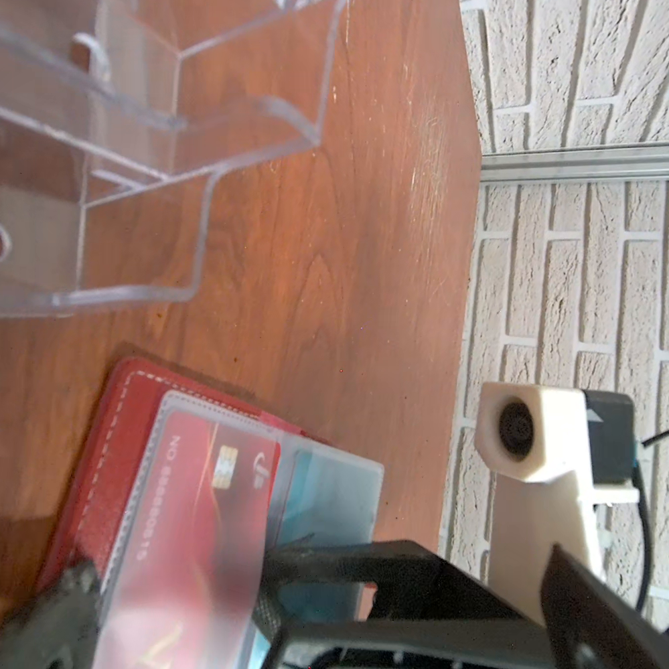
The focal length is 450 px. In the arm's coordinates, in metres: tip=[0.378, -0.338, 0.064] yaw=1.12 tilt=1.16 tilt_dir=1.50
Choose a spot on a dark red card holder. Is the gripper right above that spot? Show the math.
Dark red card holder: pixel (108, 477)
Spot straight below the gripper: (167, 532)
Error right in the image ≈ -0.013 m
Error up in the image ≈ 0.018 m
Image right, in the arm's axes = (cos(yaw), sin(yaw)) = (cos(1.12), sin(1.12)) = (0.436, 0.900)
Image up, in the arm's axes = (-sin(yaw), cos(yaw)) = (-0.900, 0.436)
Move = error right × image right + error up × image up = -0.013 × (0.436, 0.900) + 0.018 × (-0.900, 0.436) = (-0.022, -0.004) m
Target = tip + move = (0.378, -0.338) + (-0.022, -0.004) = (0.356, -0.342) m
Distance to move = √((-0.022)² + (-0.004)²) = 0.022 m
Lined up (within 0.02 m)? 0.022 ≥ 0.02, so no
